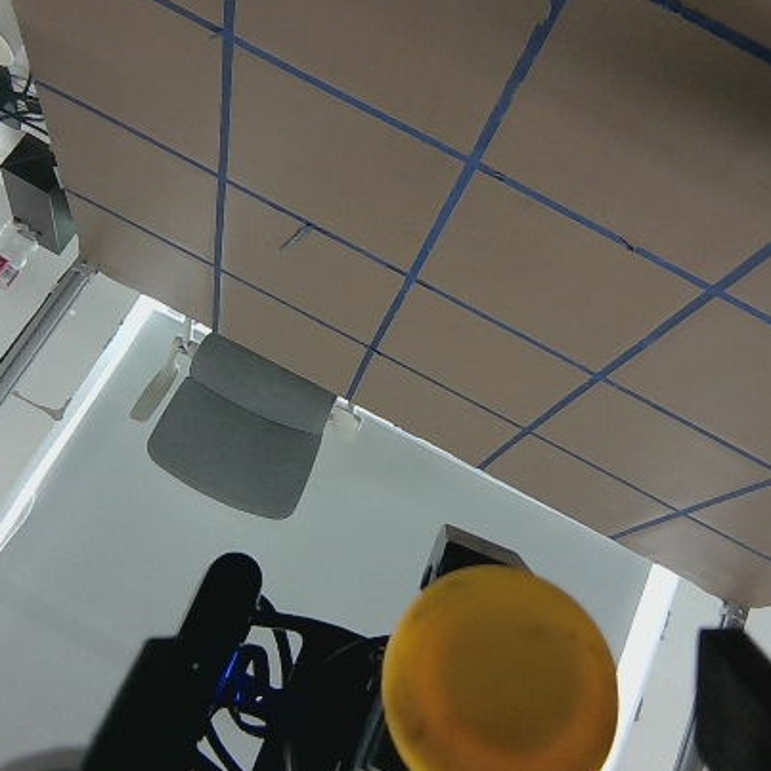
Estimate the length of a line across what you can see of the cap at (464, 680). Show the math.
Actual size ≈ 5.4 cm
Edge pixels: (381, 680), (616, 680)
Size in pixels = 616 - 381 = 235 px
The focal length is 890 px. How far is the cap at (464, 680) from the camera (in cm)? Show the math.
Depth = focal length * actual size / size in pixels = 890 * 5.4 / 235 = 20.5 cm
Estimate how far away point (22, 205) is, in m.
1.358
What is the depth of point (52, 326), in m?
1.361
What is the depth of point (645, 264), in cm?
79.0
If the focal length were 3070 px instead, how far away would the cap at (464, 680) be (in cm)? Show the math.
Depth = focal length * actual size / size in pixels = 3070 * 5.4 / 235 = 70.5 cm
